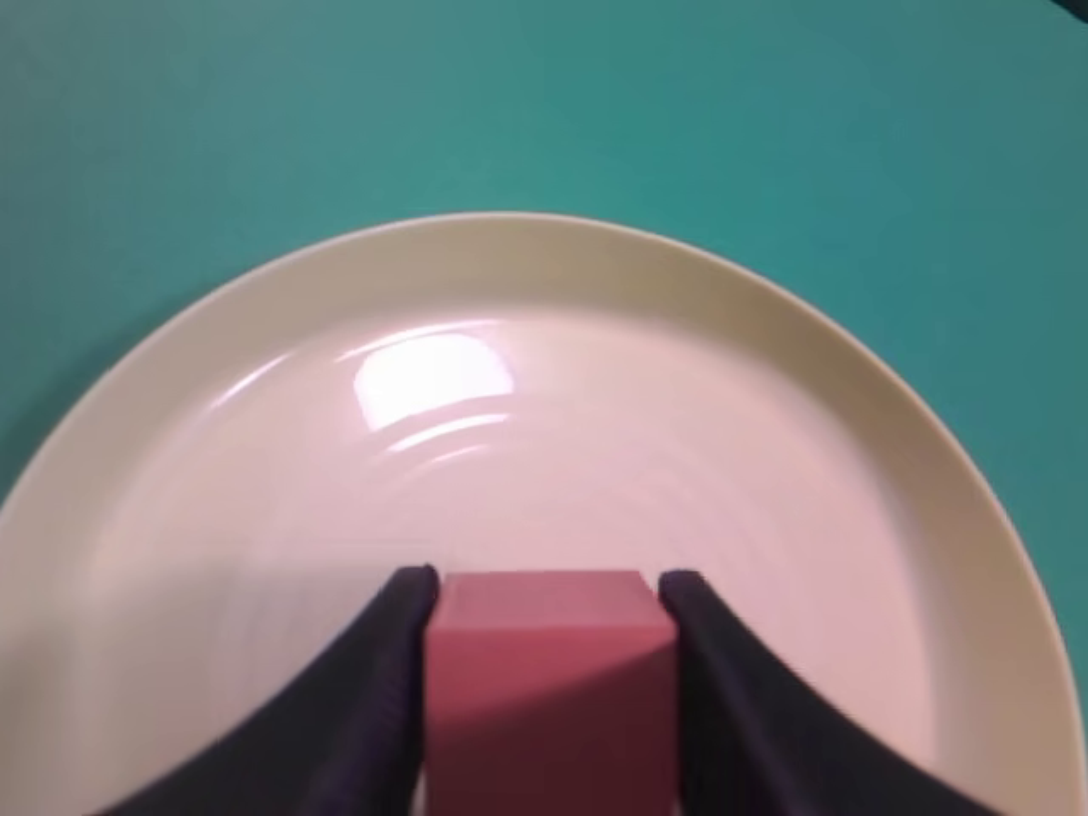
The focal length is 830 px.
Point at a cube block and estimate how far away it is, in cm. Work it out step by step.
Position in the image: (549, 682)
Edge pixels: (424, 693), (675, 693)
Size in the image = 675 - 424 = 251 px
True size ≈ 2.8 cm
Depth = focal length × true size / size in the image = 830 × 2.8 / 251 = 9.3 cm
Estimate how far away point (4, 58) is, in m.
0.230
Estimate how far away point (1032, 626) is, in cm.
16.0
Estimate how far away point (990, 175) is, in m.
0.257
